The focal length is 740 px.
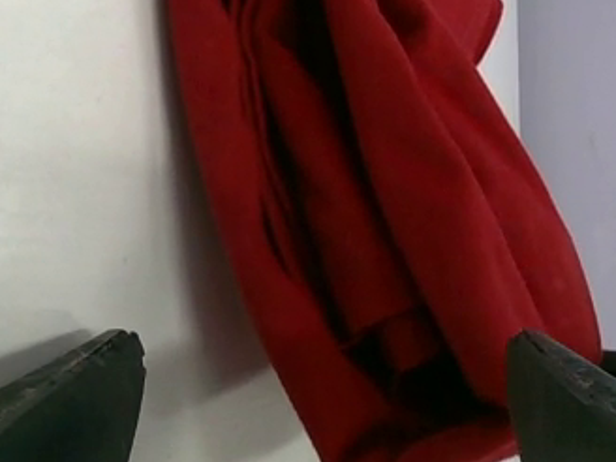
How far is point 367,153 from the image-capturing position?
177 millimetres

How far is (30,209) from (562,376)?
9.8 centimetres

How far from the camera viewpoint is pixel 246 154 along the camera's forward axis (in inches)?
7.12

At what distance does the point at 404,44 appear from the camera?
205 mm

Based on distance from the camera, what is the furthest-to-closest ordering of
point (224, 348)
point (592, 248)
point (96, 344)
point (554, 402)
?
point (592, 248) > point (224, 348) > point (96, 344) > point (554, 402)

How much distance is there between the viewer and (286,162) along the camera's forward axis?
0.194m

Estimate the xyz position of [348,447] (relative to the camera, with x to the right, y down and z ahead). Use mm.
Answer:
(10, 53, 175)

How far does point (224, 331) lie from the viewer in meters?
0.201

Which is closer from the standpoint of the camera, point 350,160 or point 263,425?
point 350,160

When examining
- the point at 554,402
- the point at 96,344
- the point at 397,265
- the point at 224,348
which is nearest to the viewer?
the point at 554,402

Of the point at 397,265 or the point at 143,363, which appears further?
the point at 397,265

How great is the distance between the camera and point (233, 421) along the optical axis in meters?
0.204

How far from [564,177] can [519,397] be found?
0.730 meters

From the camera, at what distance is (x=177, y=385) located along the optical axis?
7.08 inches

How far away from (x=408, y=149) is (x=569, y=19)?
2.389 feet

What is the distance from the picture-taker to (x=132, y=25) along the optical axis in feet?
0.554

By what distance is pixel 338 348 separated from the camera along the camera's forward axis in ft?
0.592

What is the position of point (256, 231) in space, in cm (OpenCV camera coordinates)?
(-1.2, 0.0, 18.0)

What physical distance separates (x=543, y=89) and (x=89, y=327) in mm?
760

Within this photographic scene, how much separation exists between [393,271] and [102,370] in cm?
7.6

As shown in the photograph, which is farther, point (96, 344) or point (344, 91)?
point (344, 91)

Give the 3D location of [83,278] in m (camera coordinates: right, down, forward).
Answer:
(-0.045, 0.010, 0.151)

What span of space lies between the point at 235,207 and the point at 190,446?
0.200 ft
